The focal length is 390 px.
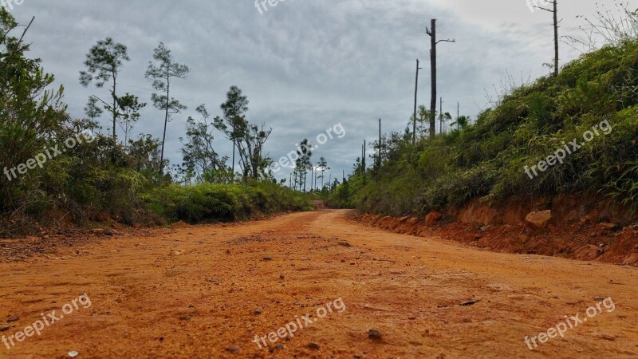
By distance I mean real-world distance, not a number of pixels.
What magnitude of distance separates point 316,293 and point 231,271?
127 centimetres

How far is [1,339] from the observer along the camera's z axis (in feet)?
7.02

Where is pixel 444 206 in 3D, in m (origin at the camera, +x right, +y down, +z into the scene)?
(3.30, 0.70, 10.20)

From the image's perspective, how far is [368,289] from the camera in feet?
9.74

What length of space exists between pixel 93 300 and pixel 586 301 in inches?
139

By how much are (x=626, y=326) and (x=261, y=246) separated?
4.59 m

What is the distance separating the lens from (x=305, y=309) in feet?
8.20

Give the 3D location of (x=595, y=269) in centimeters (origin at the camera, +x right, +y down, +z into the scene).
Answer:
(299, 97, 420)

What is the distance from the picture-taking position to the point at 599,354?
6.05 feet

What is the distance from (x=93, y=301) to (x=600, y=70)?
11143mm

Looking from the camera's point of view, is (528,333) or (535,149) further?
(535,149)

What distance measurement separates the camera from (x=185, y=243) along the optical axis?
6750 mm

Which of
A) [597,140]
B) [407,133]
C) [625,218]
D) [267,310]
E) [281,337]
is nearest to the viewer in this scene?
[281,337]

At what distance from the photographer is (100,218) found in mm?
8969

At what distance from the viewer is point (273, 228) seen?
10.5 m

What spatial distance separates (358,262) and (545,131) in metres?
6.81

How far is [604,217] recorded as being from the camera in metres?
5.82

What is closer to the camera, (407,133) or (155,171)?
(155,171)

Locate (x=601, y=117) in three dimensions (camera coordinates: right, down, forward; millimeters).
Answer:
(5240, -1145, 7188)

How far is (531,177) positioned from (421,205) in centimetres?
409

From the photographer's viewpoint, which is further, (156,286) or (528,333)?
(156,286)

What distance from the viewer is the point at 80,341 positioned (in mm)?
2064

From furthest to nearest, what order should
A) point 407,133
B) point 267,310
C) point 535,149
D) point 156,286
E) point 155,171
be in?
point 407,133 > point 155,171 > point 535,149 > point 156,286 > point 267,310
